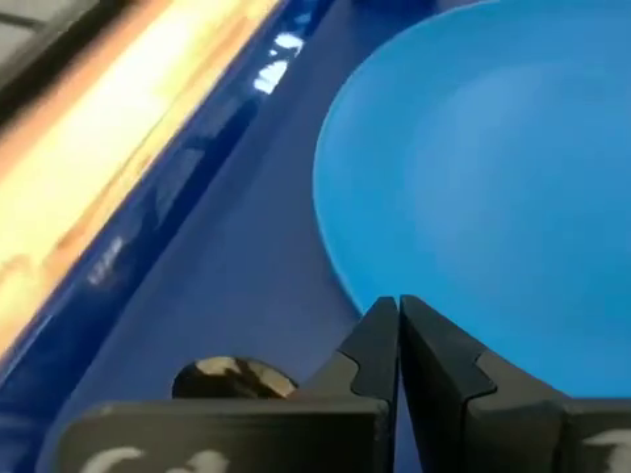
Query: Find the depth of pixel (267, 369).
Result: 16.9 cm
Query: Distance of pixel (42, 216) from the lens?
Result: 24.6 cm
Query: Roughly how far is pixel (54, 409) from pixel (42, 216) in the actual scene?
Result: 11.2 cm
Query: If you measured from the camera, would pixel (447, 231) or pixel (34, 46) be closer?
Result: Pixel (447, 231)
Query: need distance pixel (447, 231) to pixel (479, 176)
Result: 3.5 cm
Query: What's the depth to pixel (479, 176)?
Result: 20.0 cm
